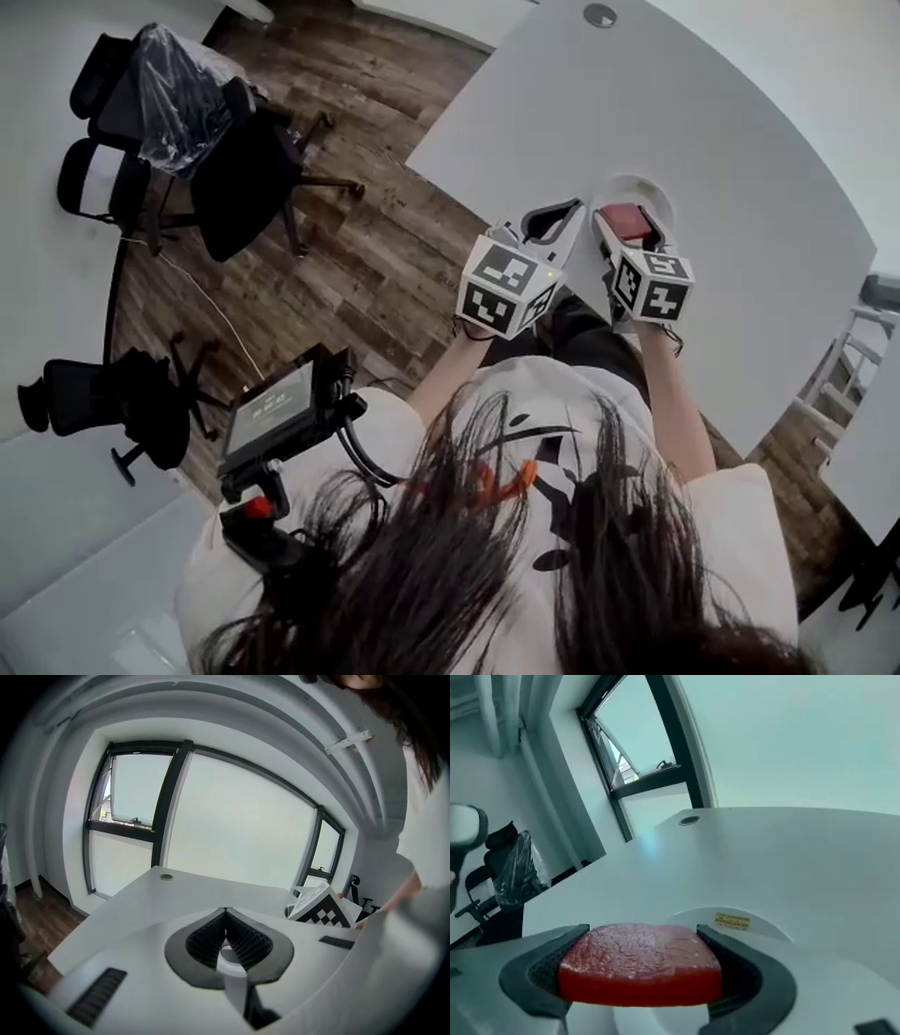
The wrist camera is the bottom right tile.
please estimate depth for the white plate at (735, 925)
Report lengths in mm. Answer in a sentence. From where the picture was taken, the white plate at (735, 925) is about 150 mm away.
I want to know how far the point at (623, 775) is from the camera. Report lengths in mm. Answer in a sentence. The estimated depth of the point at (623, 775) from the camera is 1371 mm.
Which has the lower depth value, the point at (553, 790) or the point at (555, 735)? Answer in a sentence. For the point at (553, 790) versus the point at (555, 735), closer to the camera is the point at (555, 735).
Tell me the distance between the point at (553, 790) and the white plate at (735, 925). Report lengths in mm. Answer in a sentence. The actual distance between the point at (553, 790) and the white plate at (735, 925) is close to 2151 mm.
